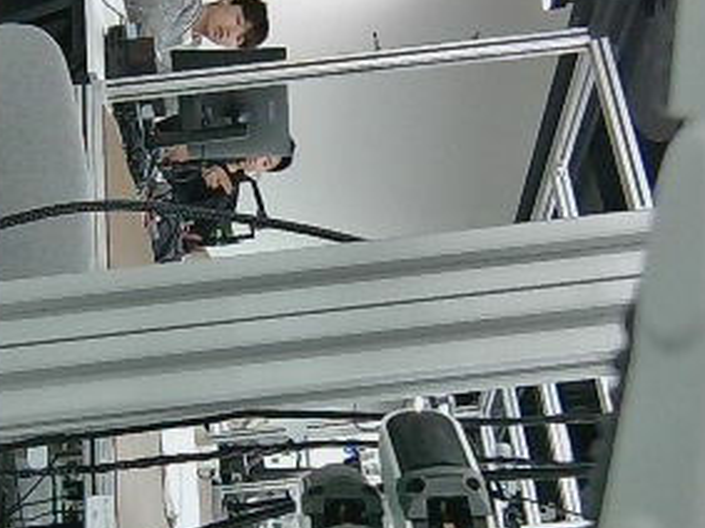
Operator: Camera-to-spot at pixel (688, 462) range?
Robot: approximately 19.9 cm
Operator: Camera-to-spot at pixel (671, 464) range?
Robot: approximately 20.1 cm
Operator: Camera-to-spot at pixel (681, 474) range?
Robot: approximately 19.9 cm
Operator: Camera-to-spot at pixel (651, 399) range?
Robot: approximately 20.8 cm
